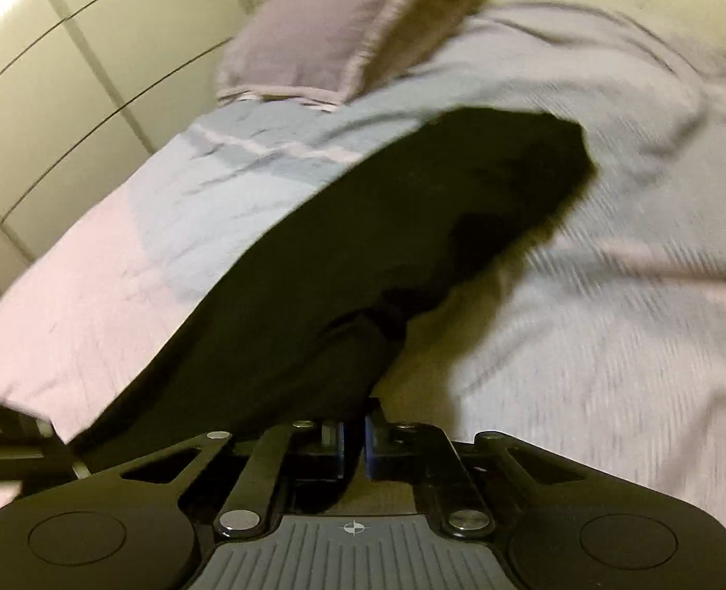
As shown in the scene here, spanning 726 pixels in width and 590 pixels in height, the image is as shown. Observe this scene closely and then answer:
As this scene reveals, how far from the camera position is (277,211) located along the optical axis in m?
0.43

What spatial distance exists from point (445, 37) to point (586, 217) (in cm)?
56.6

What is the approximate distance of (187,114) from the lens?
1.69 m

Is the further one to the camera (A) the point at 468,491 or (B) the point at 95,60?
(B) the point at 95,60

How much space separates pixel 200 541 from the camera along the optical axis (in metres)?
0.05

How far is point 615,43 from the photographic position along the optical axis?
0.37 meters

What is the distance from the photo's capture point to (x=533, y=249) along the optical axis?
0.23 metres

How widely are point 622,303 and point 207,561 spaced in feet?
0.75

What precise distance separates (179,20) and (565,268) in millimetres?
2054

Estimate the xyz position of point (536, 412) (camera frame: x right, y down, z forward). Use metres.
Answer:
(0.086, 0.057, 0.171)

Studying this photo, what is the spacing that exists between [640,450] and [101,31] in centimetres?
218.2

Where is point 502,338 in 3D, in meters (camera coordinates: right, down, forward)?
(0.078, 0.024, 0.205)

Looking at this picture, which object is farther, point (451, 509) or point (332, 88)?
point (332, 88)

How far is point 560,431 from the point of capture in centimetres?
15.9

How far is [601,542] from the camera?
44 millimetres

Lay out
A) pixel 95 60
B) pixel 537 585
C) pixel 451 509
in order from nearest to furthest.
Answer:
pixel 537 585 < pixel 451 509 < pixel 95 60

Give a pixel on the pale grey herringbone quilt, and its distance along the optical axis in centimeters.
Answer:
(616,318), 18.4 centimeters

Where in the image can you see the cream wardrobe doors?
(42, 83)

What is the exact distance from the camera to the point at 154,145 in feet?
5.46
